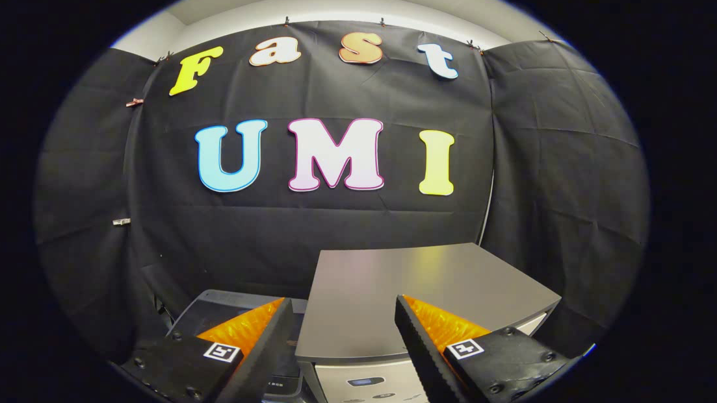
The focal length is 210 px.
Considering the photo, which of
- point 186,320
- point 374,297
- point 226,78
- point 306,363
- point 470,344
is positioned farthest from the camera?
point 226,78

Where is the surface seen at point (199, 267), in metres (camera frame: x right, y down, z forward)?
(-0.727, 0.337, 0.728)

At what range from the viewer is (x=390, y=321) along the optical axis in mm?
210

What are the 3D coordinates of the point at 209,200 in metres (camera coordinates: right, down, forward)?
(-0.595, -0.017, 0.706)

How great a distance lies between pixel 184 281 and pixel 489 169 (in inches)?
64.02

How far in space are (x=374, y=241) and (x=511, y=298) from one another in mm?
638

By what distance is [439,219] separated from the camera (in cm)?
86.6

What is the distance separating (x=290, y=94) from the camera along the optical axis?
0.71 metres

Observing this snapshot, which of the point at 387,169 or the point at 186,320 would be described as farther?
the point at 387,169

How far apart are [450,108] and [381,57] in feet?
1.33

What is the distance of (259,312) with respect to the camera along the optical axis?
0.352 feet

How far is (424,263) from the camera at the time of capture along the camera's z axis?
38.4cm

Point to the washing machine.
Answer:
(383,305)

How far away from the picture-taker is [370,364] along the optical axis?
15.5 centimetres

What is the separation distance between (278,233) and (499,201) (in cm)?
98.4

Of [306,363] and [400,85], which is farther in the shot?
[400,85]

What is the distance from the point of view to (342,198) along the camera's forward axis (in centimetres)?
79.7

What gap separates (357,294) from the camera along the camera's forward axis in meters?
0.28
